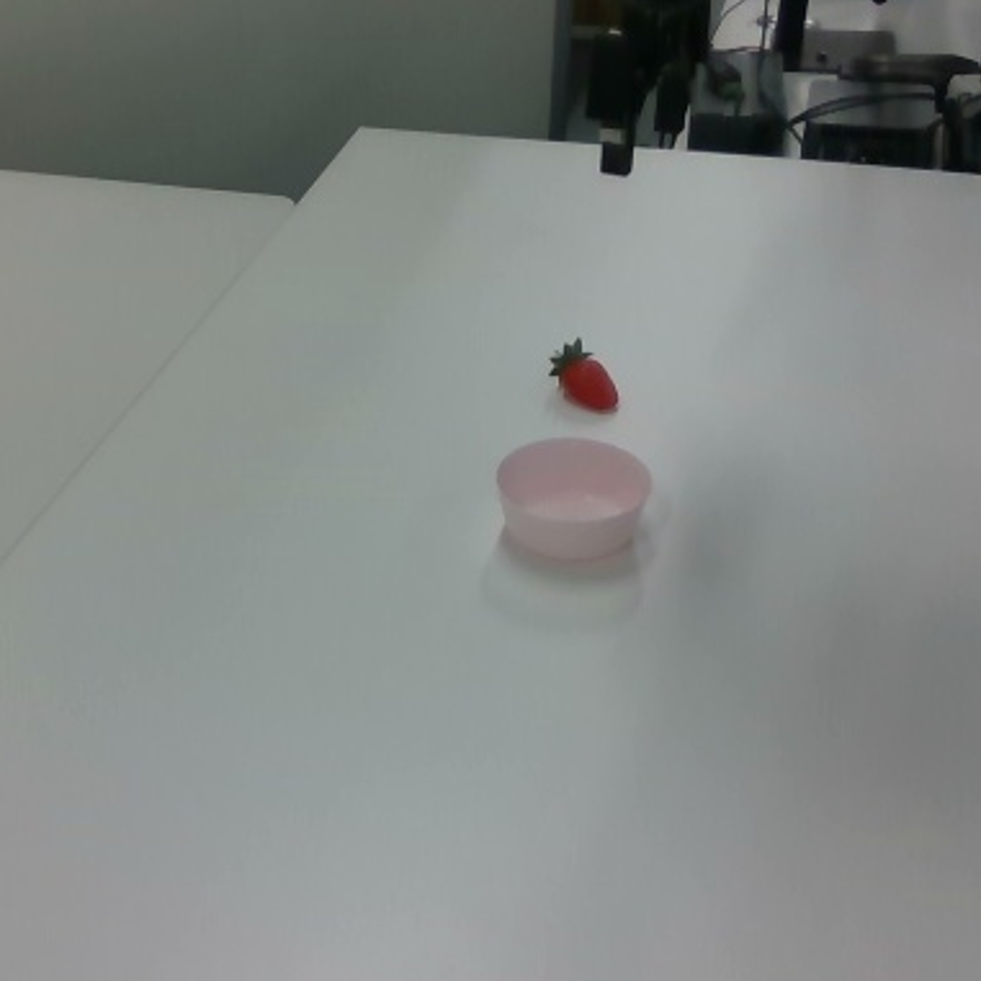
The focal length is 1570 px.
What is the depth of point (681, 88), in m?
1.15
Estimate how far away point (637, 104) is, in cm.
108.0
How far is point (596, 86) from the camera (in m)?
1.06
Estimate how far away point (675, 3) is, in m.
1.05
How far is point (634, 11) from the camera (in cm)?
105.6
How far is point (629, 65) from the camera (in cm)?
105.0
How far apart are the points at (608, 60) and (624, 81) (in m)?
0.02
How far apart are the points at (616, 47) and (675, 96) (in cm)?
13.1
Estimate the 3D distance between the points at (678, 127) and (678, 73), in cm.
4.0
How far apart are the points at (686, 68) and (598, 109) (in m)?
0.11
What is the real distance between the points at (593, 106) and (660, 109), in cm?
12.4
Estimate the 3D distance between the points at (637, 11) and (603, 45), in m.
0.04
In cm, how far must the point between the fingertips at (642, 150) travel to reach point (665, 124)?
4.4
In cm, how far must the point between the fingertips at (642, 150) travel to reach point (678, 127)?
4.5
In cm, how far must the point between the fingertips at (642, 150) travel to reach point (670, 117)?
4.5
